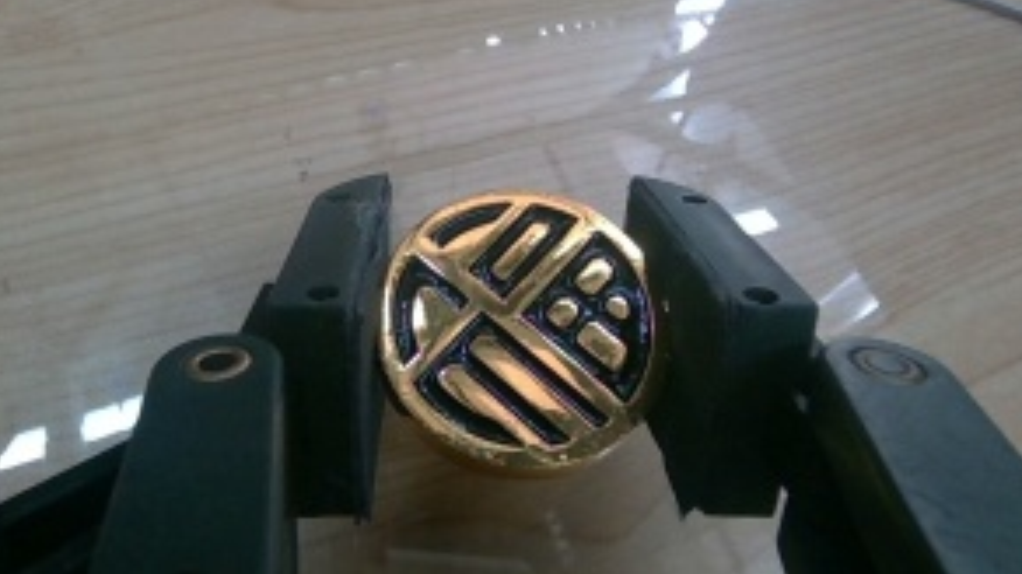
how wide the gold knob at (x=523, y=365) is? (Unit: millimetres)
approximately 30 millimetres
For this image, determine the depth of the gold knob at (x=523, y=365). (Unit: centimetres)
approximately 8.3 centimetres
